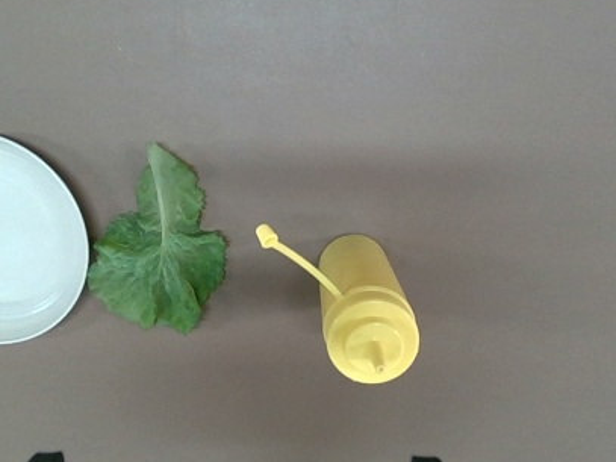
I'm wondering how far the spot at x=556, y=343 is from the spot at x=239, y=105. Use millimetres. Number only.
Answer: 370
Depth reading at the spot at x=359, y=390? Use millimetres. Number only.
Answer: 574
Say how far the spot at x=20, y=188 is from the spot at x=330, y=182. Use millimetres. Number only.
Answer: 279
